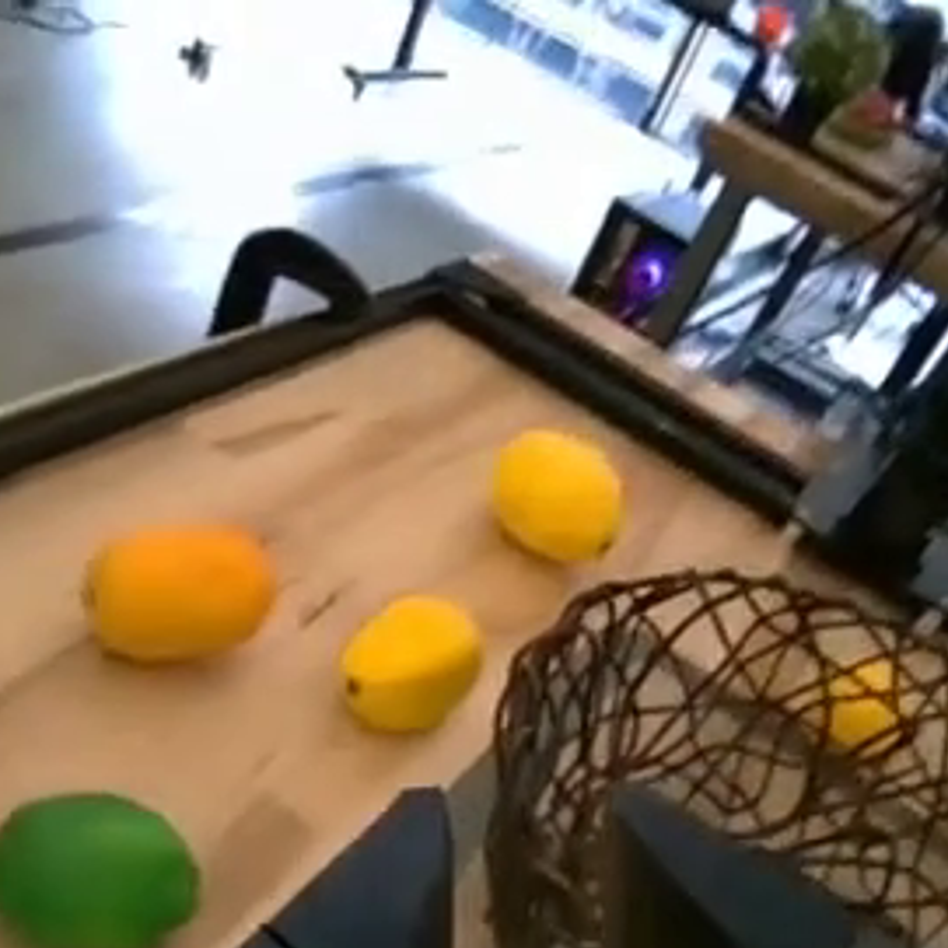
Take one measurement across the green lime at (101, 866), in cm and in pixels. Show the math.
True size ~ 5.3 cm
Opposite edges: (17, 935), (158, 820)
Size in the image = sqrt((158 - 17)**2 + (935 - 820)**2) = 182 px
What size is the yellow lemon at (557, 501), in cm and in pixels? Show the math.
True size ~ 7.1 cm
Opposite edges: (557, 435), (557, 561)
Size in the image = 561 - 435 = 126 px
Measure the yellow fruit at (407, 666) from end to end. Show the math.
True size ~ 6.7 cm
Opposite edges: (357, 717), (464, 611)
Size in the image = sqrt((464 - 357)**2 + (717 - 611)**2) = 151 px
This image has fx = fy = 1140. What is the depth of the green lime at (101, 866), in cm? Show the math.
Distance from the camera = focal length * true size / size in the image = 1140 * 5.3 / 182 = 33.2 cm
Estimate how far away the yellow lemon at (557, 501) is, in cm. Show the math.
Distance from the camera = focal length * true size / size in the image = 1140 * 7.1 / 126 = 64.2 cm
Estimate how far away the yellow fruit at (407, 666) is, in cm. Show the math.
Distance from the camera = focal length * true size / size in the image = 1140 * 6.7 / 151 = 50.6 cm
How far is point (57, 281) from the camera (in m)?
2.504
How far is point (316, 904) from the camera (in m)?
0.079
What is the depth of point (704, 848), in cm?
9.0
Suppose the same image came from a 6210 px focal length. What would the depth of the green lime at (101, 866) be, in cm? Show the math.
Distance from the camera = focal length * true size / size in the image = 6210 * 5.3 / 182 = 180.8 cm
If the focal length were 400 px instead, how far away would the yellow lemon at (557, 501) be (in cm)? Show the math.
Distance from the camera = focal length * true size / size in the image = 400 * 7.1 / 126 = 22.5 cm
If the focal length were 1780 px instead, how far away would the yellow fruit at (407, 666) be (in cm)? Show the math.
Distance from the camera = focal length * true size / size in the image = 1780 * 6.7 / 151 = 79.0 cm
